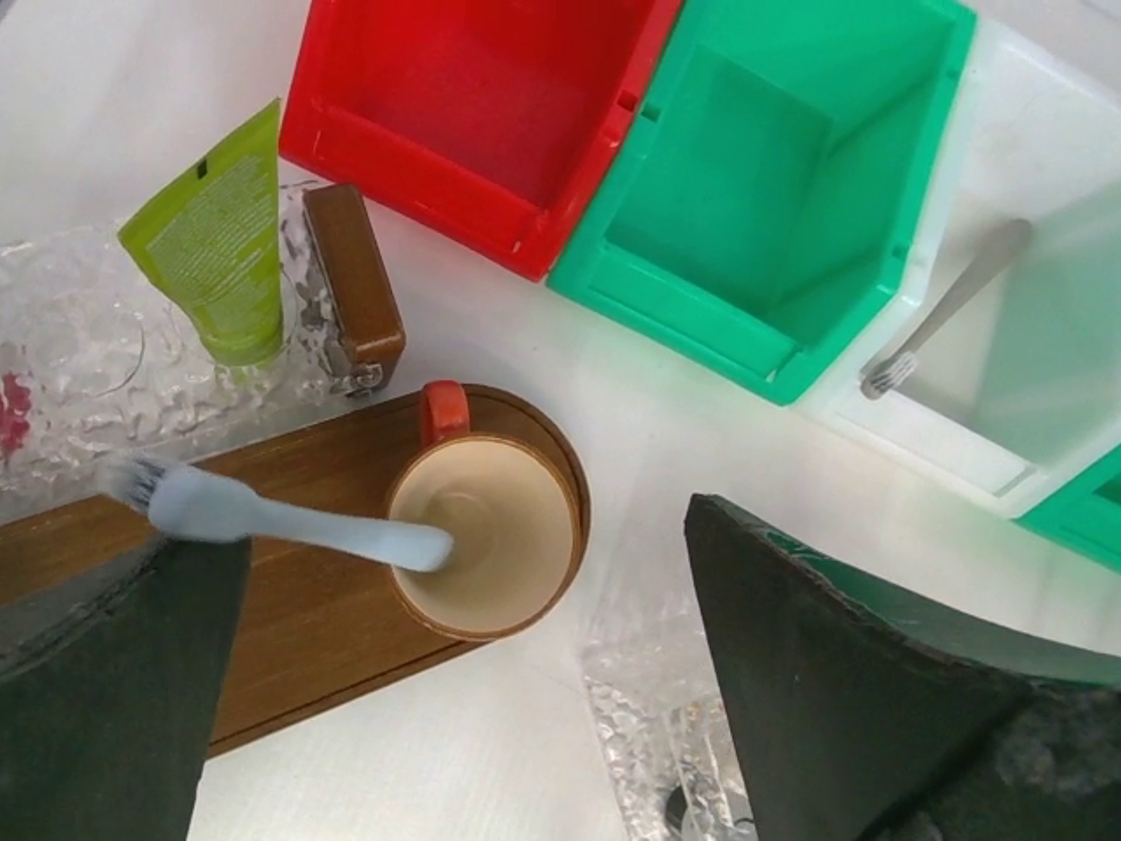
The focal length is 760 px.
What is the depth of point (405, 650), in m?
0.280
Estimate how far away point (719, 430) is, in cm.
34.9
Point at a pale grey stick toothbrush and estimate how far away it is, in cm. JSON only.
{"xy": [1006, 240], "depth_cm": 38.6}
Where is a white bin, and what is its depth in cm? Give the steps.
Location: (1022, 398)
Edge pixels: (941, 480), (1120, 98)
Size in pixels = √((1120 - 941)² + (480 - 98)²) = 422 px
Actual size ≈ 18.5 cm
Depth = focal length × actual size / size in pixels = 760 × 18.5 / 422 = 33.3 cm
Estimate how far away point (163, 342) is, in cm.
24.4
